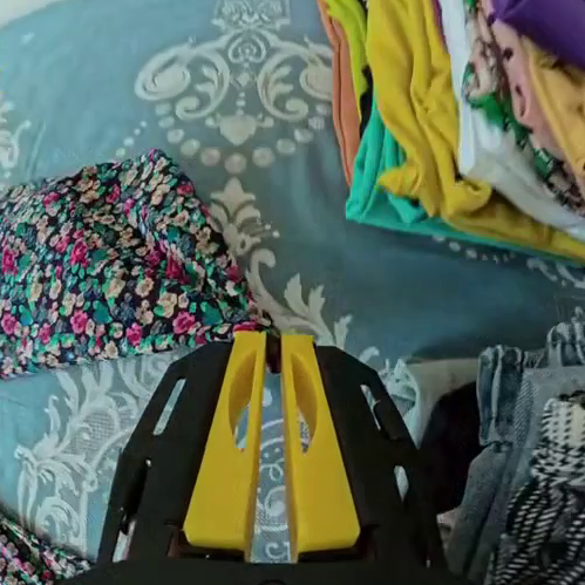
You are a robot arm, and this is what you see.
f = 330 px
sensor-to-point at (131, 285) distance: 23.2 cm
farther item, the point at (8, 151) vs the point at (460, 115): the point at (8, 151)
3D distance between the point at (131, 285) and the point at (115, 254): 3.4 cm
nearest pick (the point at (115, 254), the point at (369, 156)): the point at (369, 156)
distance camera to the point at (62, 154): 29.1 cm
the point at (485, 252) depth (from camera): 26.9 cm
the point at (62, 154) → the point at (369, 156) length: 31.8 cm
